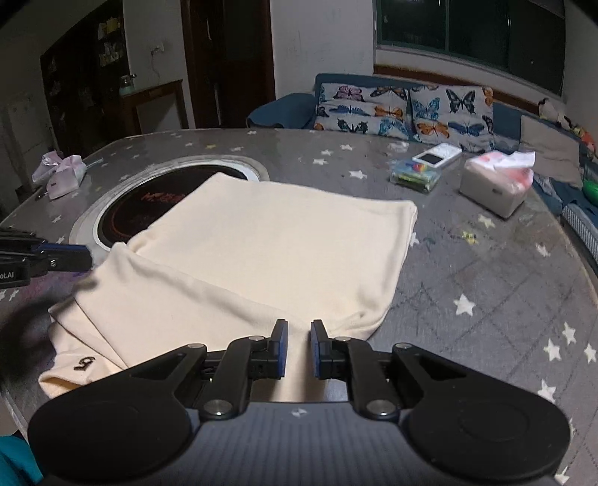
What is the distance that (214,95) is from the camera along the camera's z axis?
2.435m

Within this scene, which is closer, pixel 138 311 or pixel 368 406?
pixel 368 406

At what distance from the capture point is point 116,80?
2.231m

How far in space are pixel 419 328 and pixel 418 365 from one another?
0.136 m

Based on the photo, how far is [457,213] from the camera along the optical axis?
1.035ft

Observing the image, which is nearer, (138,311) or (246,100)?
(138,311)

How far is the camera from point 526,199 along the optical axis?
354 mm

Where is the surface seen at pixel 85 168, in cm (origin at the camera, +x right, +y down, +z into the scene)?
(-54.1, -23.0, 52.6)

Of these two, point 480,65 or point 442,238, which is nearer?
point 442,238

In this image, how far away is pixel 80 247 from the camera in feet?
0.601

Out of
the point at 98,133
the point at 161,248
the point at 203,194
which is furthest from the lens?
the point at 98,133

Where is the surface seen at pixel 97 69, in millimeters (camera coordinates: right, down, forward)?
(-2543, -2403, 2186)

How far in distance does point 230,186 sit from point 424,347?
0.312 meters

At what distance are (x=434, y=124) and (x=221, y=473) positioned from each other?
1.998 meters

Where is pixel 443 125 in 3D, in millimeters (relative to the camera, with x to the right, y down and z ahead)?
(973, -895, 1520)

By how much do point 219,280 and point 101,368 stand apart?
0.126 metres

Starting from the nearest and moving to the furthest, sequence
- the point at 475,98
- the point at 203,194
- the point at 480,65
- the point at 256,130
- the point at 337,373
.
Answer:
the point at 337,373
the point at 203,194
the point at 256,130
the point at 475,98
the point at 480,65

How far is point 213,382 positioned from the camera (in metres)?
0.067

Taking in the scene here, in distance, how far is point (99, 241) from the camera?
1.014 feet

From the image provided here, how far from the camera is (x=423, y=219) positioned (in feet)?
1.000

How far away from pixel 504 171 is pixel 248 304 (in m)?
0.357

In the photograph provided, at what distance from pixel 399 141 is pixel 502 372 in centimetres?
50.9

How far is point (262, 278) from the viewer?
0.768ft
